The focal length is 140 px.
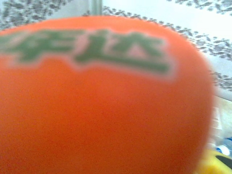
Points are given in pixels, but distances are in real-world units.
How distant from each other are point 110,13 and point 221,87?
0.547m

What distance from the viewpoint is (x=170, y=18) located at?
0.472 m

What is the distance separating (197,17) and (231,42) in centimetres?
14.1

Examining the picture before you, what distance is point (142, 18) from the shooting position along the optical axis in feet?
1.676

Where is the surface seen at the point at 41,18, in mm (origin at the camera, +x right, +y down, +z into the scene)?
(-175, -168, 340)

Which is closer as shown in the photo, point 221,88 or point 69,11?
point 69,11

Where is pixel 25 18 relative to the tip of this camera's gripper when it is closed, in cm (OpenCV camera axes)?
(-19.1, -18.3, 21.0)

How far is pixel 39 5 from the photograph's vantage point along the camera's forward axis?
0.323 meters

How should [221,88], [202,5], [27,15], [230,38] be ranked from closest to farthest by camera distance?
[27,15] → [202,5] → [230,38] → [221,88]

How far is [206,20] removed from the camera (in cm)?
43.5

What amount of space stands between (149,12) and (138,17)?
0.045 meters

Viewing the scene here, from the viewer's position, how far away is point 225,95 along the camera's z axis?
23.94 inches

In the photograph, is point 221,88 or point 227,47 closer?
point 227,47

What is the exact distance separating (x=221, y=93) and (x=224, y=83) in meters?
0.061

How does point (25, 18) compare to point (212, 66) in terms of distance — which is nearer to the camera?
point (25, 18)

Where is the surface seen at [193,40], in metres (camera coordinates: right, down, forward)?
(0.282, -0.166, 0.495)

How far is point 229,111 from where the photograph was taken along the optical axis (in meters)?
0.572

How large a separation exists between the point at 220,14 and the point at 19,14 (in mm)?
521

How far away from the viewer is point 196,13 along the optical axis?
16.98 inches

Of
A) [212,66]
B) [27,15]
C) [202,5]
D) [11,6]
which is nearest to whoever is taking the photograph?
[11,6]

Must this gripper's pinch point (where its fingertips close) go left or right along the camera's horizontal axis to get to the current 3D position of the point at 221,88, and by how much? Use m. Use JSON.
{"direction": "right", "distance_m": 0.453}

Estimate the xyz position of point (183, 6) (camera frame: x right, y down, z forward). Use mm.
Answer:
(215, -249, 432)

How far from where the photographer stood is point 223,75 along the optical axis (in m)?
0.546

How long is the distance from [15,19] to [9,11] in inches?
0.69

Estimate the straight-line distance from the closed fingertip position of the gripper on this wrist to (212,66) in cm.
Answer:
59.2

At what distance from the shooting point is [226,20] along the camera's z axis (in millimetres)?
415
